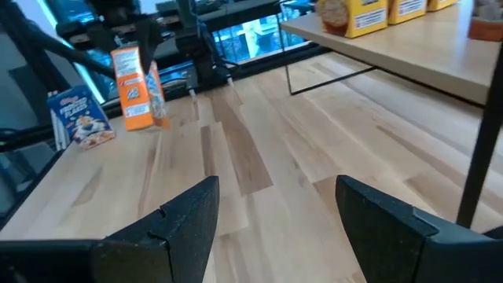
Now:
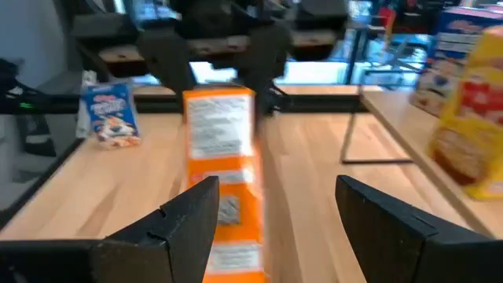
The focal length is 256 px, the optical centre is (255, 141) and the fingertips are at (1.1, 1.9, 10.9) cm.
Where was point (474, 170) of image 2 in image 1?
[343, 17]
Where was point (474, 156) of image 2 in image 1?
[340, 8]
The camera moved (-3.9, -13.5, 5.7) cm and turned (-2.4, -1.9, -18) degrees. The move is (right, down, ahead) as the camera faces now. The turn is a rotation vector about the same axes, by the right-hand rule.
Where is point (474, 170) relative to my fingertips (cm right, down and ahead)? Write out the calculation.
Match in image 1: (343, 17)
Lens distortion: small
Corrected for the turn = (343, 17) rotated by (2.4, 1.9, 18) degrees = (391, 38)
Disparity in y = 38 - 170 = -132 px
Pixels from centre = 38 - 141 = -103 px
Depth = (focal length * move down - pixels from centre * move ahead) / disparity = (256 * (-13.5) - (-103) * 5.7) / (-132) = (-3456 - (-587.1)) / (-132) = -2868.9 / (-132) = 21.7 cm
Right of the camera: about 18.8 cm
Down from the camera: about 2.5 cm
Offset = (right, down, depth) - fingertips = (18.8, 2.5, 21.7) - (1.1, 1.9, 10.9) = (17.7, 0.6, 10.8) cm
Between the fingers? no
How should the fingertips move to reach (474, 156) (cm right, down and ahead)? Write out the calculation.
Match in image 1: (340, 8)
Lens distortion: small
Corrected for the turn = (340, 8) rotated by (2.4, 1.9, 18) degrees = (391, 28)
Disparity in y = 28 - 156 = -128 px
Pixels from centre = 28 - 141 = -113 px
Depth = (focal length * move down - pixels from centre * move ahead) / disparity = (256 * (-13.5) - (-113) * 5.7) / (-128) = (-3456 - (-644.1)) / (-128) = -2811.9 / (-128) = 22.0 cm
Right of the camera: about 19.0 cm
Down from the camera: about 1.3 cm
Offset = (right, down, depth) - fingertips = (19.0, 1.3, 22.0) - (1.1, 1.9, 10.9) = (17.9, -0.6, 11.1) cm
Between the fingers? no
